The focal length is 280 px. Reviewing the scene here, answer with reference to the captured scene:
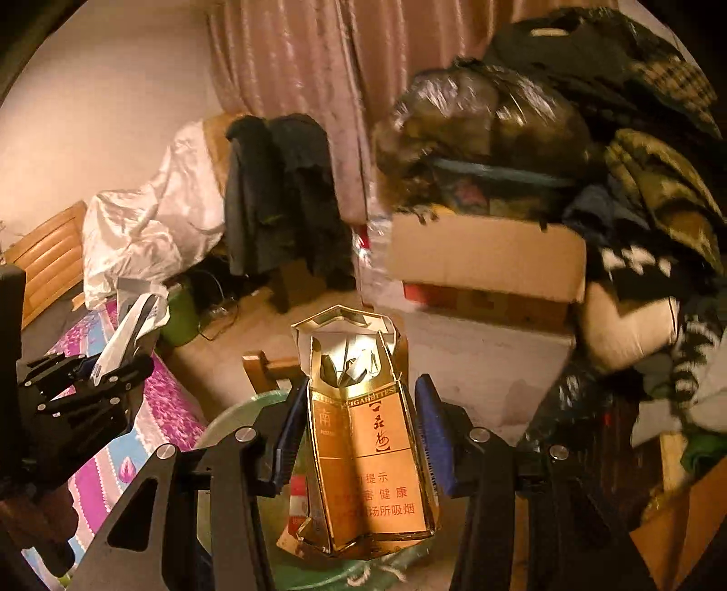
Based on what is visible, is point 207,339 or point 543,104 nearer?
point 543,104

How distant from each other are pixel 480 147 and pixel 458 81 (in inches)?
4.96

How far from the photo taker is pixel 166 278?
1.156 m

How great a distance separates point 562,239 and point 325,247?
110.1 cm

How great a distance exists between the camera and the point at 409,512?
3.23 inches

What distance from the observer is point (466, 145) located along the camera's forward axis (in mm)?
365

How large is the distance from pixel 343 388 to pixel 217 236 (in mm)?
1454

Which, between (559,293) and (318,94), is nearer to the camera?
(559,293)

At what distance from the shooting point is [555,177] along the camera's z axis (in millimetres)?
342

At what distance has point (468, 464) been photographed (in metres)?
0.069

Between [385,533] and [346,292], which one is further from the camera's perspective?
[346,292]

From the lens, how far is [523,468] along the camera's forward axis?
0.064 metres

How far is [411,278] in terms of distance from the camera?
1.743ft

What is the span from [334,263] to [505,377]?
41.68 inches

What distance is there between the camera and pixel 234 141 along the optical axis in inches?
36.50

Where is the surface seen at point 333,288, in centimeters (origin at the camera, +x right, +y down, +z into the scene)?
(-17.4, -12.4, 165.8)

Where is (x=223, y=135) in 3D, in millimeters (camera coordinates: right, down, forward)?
(-843, -1050, 1292)

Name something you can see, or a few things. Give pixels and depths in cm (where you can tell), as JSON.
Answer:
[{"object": "opened gold cigarette pack", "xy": [364, 446], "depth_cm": 10.5}, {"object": "green-lined bin", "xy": [236, 423]}]
